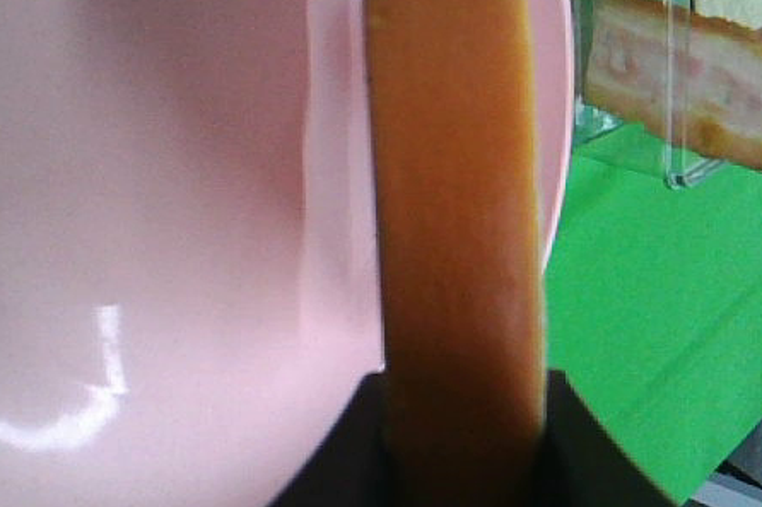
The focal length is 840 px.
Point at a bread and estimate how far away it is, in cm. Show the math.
Position in the image: (446, 12)
Endpoints: (380, 261), (539, 253)
Span in pixels = sqrt((539 - 380)**2 + (261 - 253)**2) = 159 px
Actual span ~ 1.7 cm
Distance from the camera = focal length * actual span / span in pixels = 840 * 1.7 / 159 = 9.0 cm
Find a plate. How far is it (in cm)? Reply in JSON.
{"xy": [146, 320], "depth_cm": 18.8}
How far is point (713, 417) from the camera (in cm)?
49.0
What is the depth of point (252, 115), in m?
0.20
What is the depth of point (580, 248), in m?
0.34
